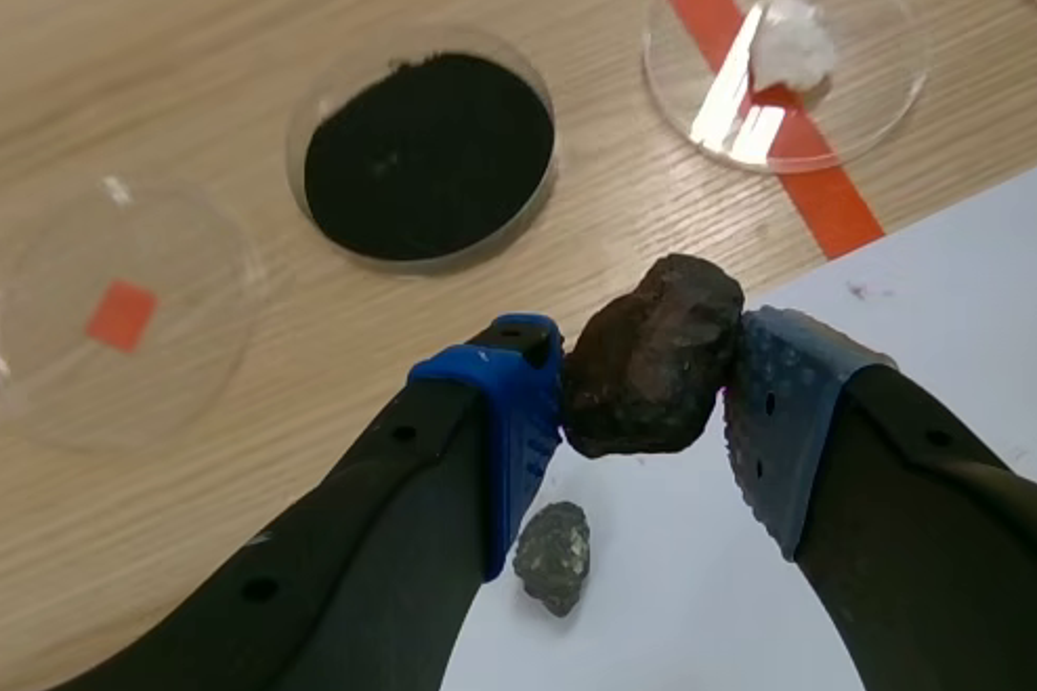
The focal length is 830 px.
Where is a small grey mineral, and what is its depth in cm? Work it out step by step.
Position in the image: (555, 555)
Edge pixels: (552, 505), (552, 612)
Size in pixels = 612 − 505 = 107 px
True size ≈ 2.7 cm
Distance = focal length × true size ÷ size in pixels = 830 × 2.7 ÷ 107 = 20.9 cm
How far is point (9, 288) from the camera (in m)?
0.271
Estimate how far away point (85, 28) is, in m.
0.303
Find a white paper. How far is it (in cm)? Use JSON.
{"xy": [985, 360], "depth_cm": 23.7}
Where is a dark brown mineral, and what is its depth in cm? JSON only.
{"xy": [655, 360], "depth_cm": 13.8}
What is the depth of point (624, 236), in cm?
25.9
